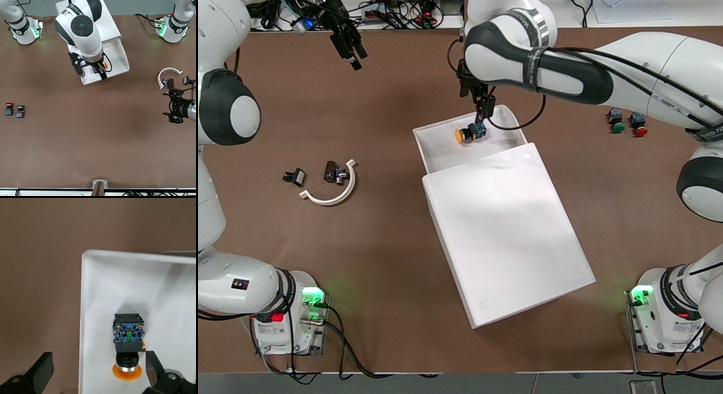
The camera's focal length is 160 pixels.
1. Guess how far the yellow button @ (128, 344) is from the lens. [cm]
Estimated at 18.7 centimeters.
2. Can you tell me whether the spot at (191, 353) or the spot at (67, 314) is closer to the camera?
The nearer one is the spot at (191, 353).
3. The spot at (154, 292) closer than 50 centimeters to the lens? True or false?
True
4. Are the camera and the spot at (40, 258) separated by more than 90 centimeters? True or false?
False
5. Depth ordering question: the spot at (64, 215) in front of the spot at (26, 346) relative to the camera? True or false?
True
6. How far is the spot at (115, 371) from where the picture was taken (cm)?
21.2 centimeters or so.
